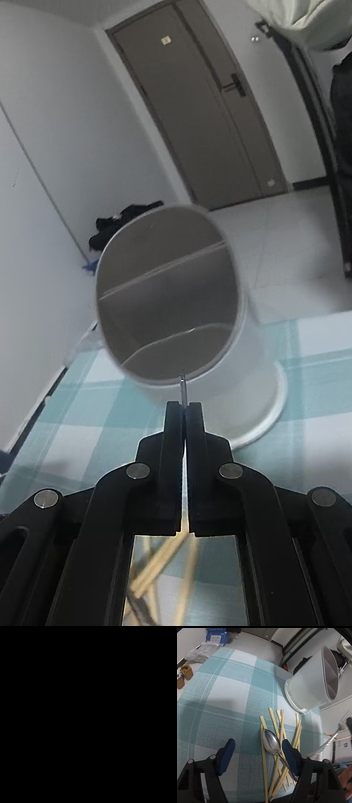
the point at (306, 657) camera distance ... 69.1 cm
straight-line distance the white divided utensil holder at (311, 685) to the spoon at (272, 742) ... 13.5 cm
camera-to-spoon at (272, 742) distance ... 13.5 cm
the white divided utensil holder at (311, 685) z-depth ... 14.2 cm
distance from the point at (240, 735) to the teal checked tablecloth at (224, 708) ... 5.2 cm
